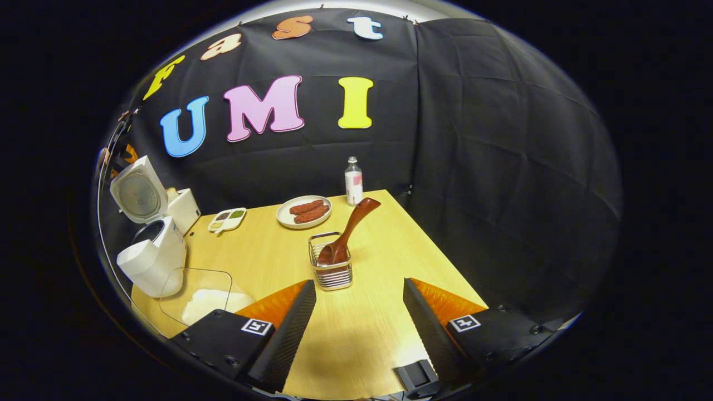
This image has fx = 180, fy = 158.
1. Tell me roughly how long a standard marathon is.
A standard marathon is about 42.2 kilometres, or 26.2 miles, long.
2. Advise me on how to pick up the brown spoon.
Grip it by the handle that sticks up and lift it straight out of the wire basket.
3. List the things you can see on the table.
There is a wire basket with a brown spoon, a plate of reddish-brown sausage-like food, a clear bottle, a small divided dish and a white rice cooker with its lid up.
4. Distance of the point at (331, 270) from camera < 9 inches? Yes or no?
no
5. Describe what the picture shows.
A fisheye view past two gripper fingers shows a light wooden table with a rice cooker, a plate of food, a bottle and a spoon in a wire basket, in front of black curtains with colourful letters.
